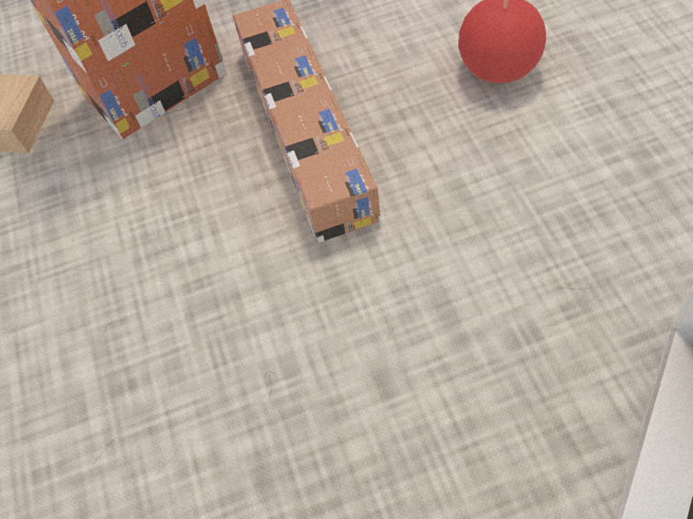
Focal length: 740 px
Judging from the image, how far is the block located at (15, 113) from the box located at (308, 122)?
a. 22 cm
b. 46 cm

a

Not the pixel distance, the real one: how far is the surface at (468, 496) from the surface at (503, 3)?
a. 48 cm
b. 32 cm

b

Depth of the block located at (15, 113) from the viewer?
a. 120 cm
b. 80 cm
c. 53 cm
d. 181 cm

c

Work out how far the surface at (175, 94) is from the camera's viewpoint.
a. 55 cm
b. 98 cm
c. 309 cm
d. 174 cm

a

Tell me how far into the scene the surface at (503, 3) sits, measured from the camera.
a. 98 cm
b. 194 cm
c. 25 cm
d. 50 cm

d

